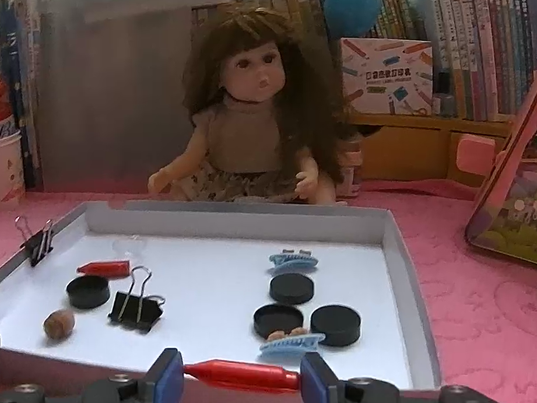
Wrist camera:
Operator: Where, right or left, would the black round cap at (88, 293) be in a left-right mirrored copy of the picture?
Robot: right
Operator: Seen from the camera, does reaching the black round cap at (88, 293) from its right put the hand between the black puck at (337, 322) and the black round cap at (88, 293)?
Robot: yes
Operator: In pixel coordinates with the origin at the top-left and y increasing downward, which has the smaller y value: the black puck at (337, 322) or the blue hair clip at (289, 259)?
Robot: the blue hair clip
